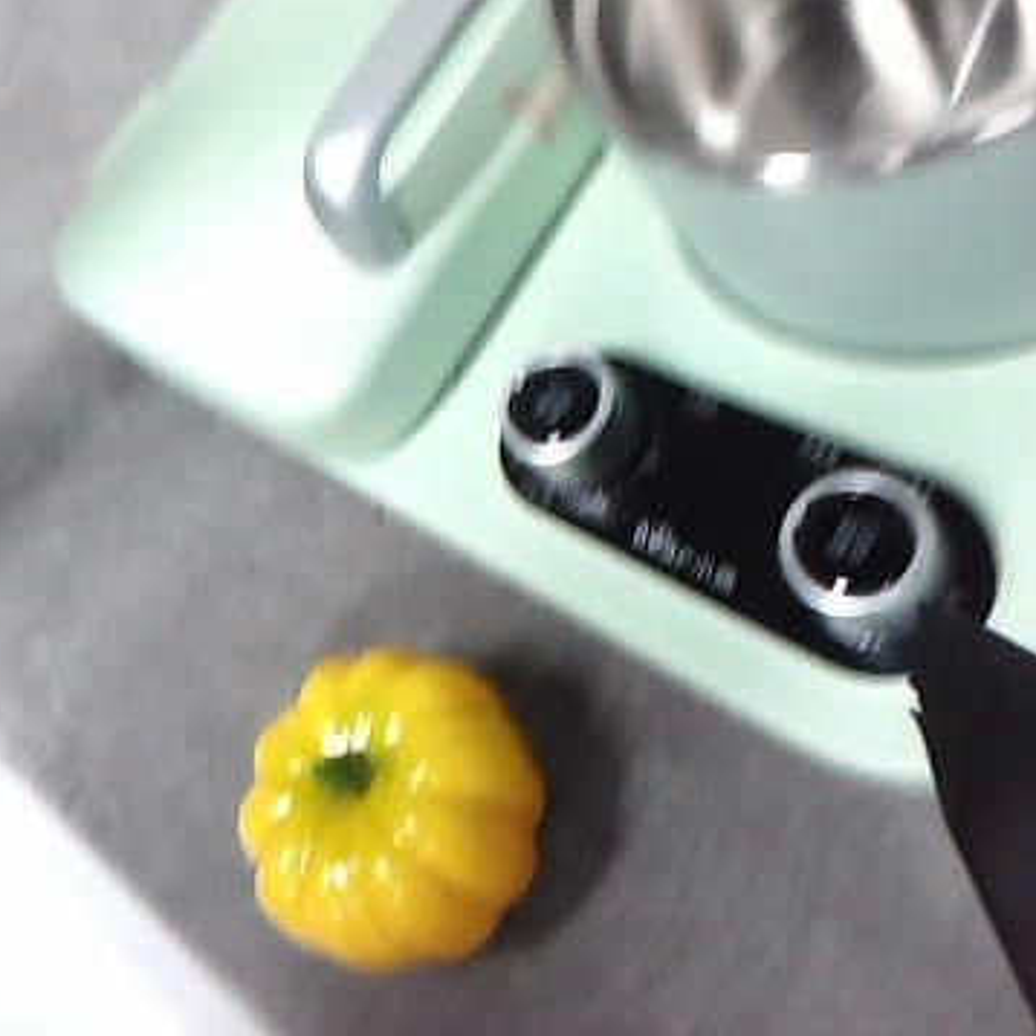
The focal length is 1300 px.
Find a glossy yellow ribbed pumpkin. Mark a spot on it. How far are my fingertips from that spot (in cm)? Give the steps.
Where the fingertips would meet: pixel (450, 650), depth ≈ 12.3 cm
Glossy yellow ribbed pumpkin: pixel (395, 805), depth ≈ 32.8 cm
Ahead = object depth - fingertip depth = 32.8 - 12.3 = 20.5 cm
Right of the fingertips ≈ -1.2 cm
Down from the fingertips ≈ 8.8 cm
Straight-line distance = √(ahead² + right² + down²) = √(20.5² + (-1.2)² + 8.8²) = 22.3 cm
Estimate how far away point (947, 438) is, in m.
0.303
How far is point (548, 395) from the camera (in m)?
0.339
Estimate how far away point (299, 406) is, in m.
0.369
